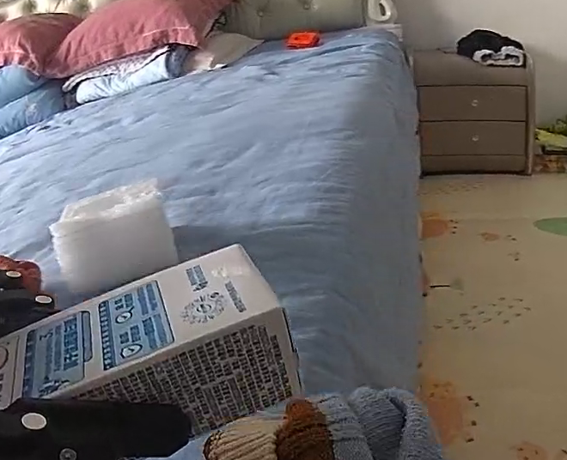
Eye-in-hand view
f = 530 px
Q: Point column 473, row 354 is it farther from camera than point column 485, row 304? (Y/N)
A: N.
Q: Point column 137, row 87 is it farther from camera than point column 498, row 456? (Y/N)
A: Y.
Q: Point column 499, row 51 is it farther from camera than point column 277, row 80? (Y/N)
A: Y.
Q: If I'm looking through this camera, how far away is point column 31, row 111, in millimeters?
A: 1765 mm.
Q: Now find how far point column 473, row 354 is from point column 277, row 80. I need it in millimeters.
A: 706 mm.
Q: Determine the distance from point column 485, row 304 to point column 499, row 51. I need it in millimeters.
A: 1000 mm.
